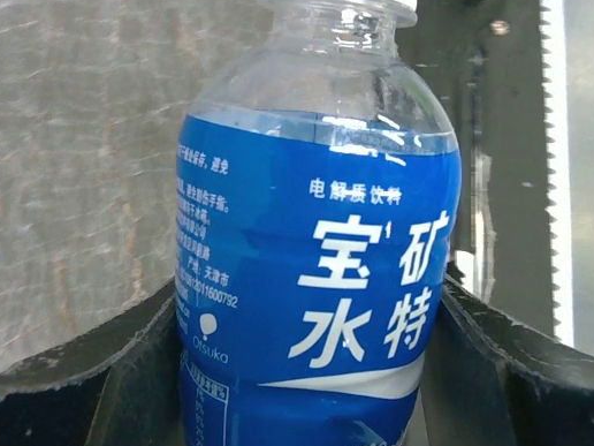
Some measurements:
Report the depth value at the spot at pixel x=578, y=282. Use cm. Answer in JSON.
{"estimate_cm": 31.2}
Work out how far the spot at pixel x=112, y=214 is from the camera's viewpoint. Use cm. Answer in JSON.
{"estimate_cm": 27.8}
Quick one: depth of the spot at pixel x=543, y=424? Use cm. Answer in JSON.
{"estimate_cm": 5.9}
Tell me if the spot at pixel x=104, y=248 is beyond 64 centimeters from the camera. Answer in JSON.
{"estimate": false}
